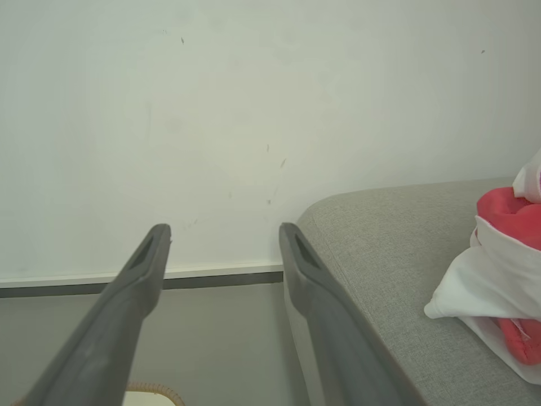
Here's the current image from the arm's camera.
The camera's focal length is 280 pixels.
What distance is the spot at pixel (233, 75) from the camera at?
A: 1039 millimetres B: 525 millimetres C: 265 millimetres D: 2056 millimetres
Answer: B: 525 millimetres
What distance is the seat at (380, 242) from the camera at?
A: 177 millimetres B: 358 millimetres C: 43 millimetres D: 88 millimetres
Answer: B: 358 millimetres
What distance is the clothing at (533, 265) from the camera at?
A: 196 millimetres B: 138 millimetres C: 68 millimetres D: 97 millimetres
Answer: A: 196 millimetres
